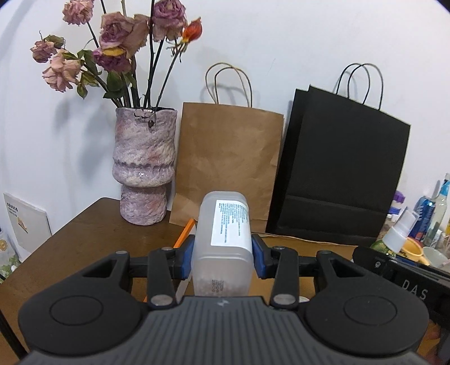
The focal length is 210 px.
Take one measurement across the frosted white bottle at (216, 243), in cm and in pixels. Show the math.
Physical span ≈ 3.6 cm
Endpoints: (194, 243), (251, 243)
Span in pixels = 251 - 194 = 57 px
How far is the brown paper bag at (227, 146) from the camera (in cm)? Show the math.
Physical span ≈ 20.1 cm
Endpoints: (179, 141), (278, 153)
Span in pixels = √((278 - 179)² + (153 - 141)²) = 100 px
Depth = focal length × physical span / span in pixels = 210 × 20.1 / 100 = 42.2 cm
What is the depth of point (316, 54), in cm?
36.4
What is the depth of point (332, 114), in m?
0.313
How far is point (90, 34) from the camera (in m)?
0.375
